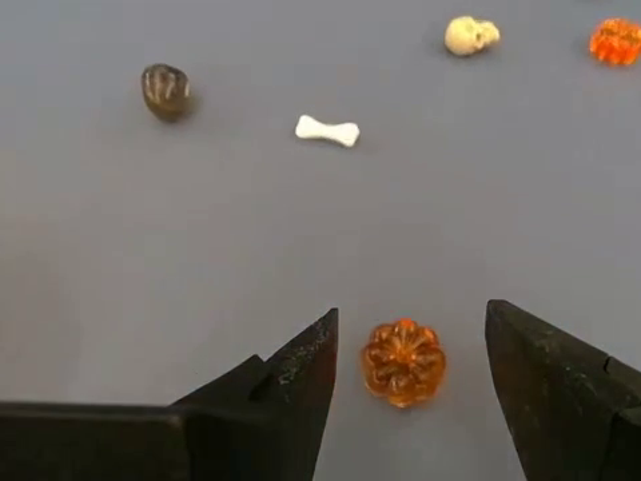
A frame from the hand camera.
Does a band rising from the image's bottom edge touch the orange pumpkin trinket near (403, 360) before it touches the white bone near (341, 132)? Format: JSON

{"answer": "yes"}

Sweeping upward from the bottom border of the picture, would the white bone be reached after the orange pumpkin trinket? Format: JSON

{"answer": "yes"}

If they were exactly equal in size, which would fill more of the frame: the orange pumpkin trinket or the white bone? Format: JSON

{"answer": "the orange pumpkin trinket"}

